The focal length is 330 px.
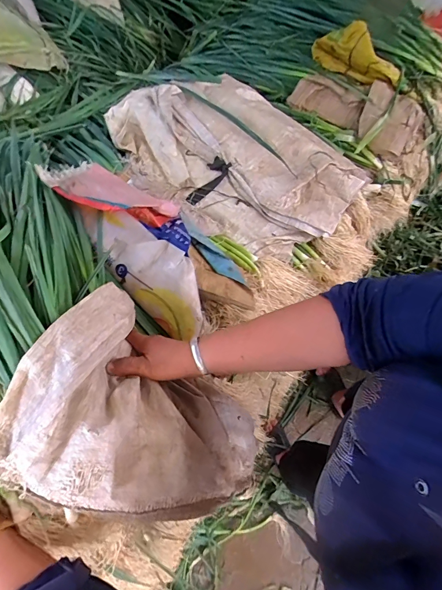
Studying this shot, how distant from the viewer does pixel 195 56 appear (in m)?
1.046

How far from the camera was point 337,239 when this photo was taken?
723 mm

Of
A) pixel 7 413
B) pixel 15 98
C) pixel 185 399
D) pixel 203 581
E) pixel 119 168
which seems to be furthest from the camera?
pixel 203 581

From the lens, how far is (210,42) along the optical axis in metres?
1.062

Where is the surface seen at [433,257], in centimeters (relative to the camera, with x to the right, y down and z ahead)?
(94.3, -16.8, 151.7)

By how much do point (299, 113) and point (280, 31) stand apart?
0.303m

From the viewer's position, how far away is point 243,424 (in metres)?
0.503

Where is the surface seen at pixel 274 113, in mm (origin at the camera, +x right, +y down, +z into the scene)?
(125, -426, 788)

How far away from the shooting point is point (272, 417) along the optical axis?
1.335 meters

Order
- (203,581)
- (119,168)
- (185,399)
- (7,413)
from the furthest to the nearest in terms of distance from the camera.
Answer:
(203,581) > (119,168) > (185,399) > (7,413)

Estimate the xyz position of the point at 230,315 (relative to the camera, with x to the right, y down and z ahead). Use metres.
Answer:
(0.015, 0.034, 0.543)

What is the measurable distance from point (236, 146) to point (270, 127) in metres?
0.090

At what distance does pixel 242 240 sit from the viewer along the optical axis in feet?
2.264

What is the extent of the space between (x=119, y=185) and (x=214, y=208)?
19.7cm

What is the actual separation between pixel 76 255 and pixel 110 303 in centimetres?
11.2

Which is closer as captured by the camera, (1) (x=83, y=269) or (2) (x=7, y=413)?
(2) (x=7, y=413)

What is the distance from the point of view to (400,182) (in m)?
0.805

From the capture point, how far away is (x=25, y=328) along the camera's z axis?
0.372 m

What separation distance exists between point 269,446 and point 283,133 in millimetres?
1042

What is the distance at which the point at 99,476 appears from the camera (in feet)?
1.075

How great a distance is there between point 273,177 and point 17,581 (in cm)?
72.6

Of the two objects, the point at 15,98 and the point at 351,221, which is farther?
the point at 15,98

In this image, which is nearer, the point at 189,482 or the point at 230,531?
the point at 189,482
